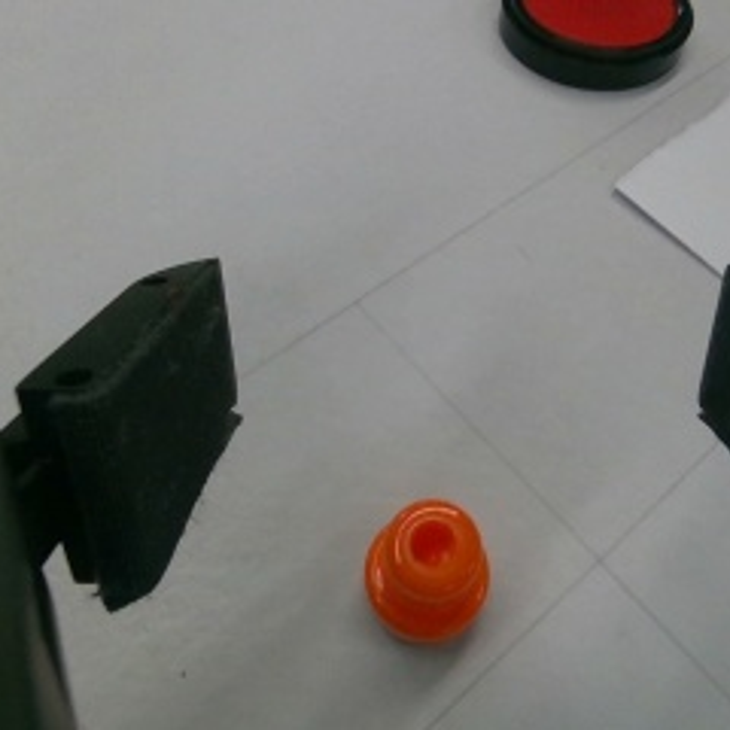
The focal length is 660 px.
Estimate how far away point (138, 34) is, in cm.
23.4
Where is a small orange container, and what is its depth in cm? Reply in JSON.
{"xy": [427, 561], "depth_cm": 12.0}
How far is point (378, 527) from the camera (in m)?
0.152
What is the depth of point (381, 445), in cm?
16.2
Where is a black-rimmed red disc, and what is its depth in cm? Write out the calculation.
Location: (597, 44)
Opposite edges: (506, 44), (682, 44)
Size in the image = 682 - 506 = 176 px
True size ≈ 6.0 cm
Distance from the camera = focal length · true size / size in the image = 660 · 6.0 / 176 = 22.5 cm
